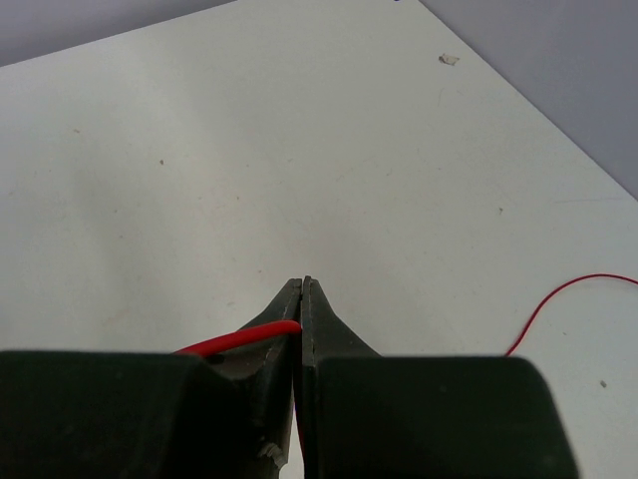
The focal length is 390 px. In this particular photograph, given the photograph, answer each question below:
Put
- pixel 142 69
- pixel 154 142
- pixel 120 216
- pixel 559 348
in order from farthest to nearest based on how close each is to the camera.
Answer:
pixel 142 69 → pixel 154 142 → pixel 120 216 → pixel 559 348

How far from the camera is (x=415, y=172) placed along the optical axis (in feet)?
1.58

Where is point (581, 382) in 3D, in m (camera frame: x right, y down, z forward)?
(0.257, 0.134, 0.378)

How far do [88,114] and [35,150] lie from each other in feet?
0.25

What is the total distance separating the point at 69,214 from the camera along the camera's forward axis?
426mm

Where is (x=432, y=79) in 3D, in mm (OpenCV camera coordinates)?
(163, -239, 560)

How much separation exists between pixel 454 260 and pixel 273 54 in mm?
387

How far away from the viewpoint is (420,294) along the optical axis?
1.343ft

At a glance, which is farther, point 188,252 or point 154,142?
point 154,142

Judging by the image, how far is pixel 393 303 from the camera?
40.3 centimetres

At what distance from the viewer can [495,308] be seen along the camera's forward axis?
0.41 meters

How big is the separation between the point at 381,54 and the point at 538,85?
0.23 meters

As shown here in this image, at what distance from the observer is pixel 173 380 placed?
1.27 inches

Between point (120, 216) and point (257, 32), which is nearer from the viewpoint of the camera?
point (120, 216)

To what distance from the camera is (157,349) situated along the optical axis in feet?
1.21

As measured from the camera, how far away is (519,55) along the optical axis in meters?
0.54

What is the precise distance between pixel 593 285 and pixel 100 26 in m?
0.74

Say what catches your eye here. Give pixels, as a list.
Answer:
- thin red cable (244, 337)
